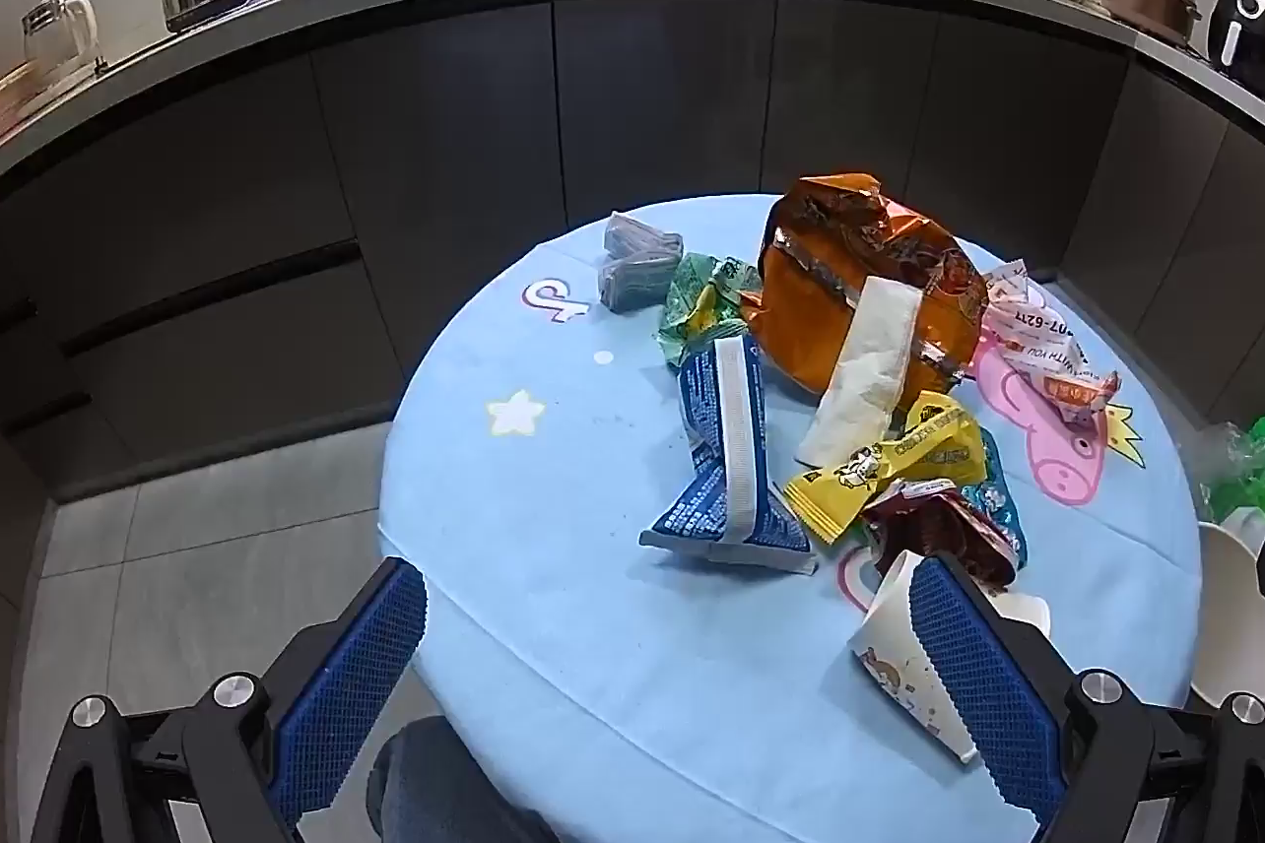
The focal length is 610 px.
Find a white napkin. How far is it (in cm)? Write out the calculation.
Location: (861, 397)
Edges: (835, 365), (901, 392)
Apparent size = √((901 - 835)² + (392 - 365)²) = 71 px
Real size ≈ 4.1 cm
Distance = focal length · real size / apparent size = 610 · 4.1 / 71 = 35.2 cm
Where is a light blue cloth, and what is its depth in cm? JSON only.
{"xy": [691, 721], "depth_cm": 23.7}
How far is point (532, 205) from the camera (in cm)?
89.4
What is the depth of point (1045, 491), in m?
0.324
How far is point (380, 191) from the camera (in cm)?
78.3
